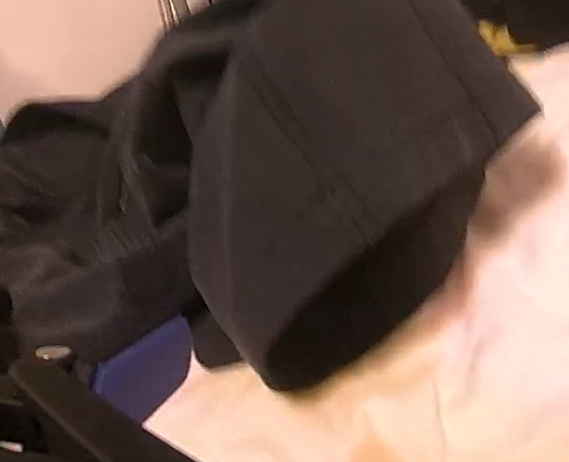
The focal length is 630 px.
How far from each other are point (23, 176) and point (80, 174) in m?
0.047

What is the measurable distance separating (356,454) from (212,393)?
8.6 centimetres

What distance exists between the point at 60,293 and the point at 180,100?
13.5 cm

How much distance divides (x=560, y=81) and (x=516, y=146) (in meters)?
0.088

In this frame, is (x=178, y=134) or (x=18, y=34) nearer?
(x=178, y=134)

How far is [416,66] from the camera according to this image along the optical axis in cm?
27.2

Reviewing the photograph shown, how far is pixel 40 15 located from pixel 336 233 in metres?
1.703

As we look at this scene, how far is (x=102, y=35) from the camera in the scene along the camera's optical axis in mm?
1644

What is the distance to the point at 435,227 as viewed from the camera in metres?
0.286

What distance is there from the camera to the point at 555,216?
0.312 m

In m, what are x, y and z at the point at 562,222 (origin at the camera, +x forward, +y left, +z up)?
(0.307, -0.145, 0.003)

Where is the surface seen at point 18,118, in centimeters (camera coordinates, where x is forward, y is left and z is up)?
(48.9, 22.6, 8.7)

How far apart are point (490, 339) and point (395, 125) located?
0.104 metres

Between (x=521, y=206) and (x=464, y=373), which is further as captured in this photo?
(x=521, y=206)

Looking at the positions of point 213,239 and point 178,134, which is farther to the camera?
point 178,134

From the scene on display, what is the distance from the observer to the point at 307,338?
27.7cm

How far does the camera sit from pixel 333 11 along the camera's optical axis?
0.869 ft

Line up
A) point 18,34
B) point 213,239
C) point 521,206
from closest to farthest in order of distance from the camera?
point 213,239
point 521,206
point 18,34

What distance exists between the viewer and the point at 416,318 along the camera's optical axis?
0.294 meters

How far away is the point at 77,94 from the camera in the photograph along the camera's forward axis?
5.761 feet

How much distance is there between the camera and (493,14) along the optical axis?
2.997ft

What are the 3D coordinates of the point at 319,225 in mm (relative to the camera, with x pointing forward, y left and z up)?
(245, -14, 2)

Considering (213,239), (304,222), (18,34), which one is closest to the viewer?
(304,222)
